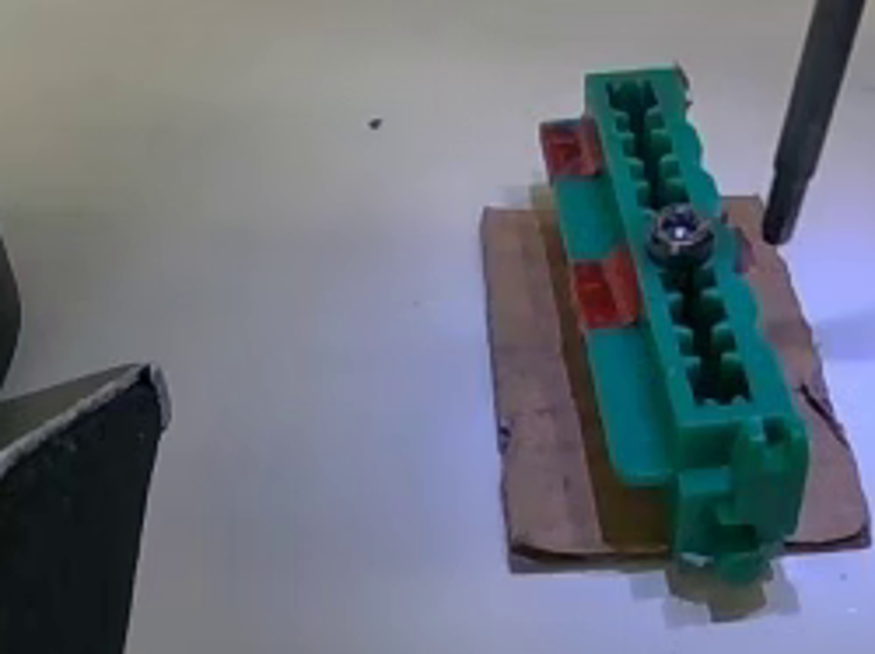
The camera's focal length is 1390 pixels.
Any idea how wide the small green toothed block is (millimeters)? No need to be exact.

approximately 13mm

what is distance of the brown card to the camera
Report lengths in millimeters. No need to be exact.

approximately 106mm

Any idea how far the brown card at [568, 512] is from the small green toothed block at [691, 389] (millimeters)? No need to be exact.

approximately 14mm

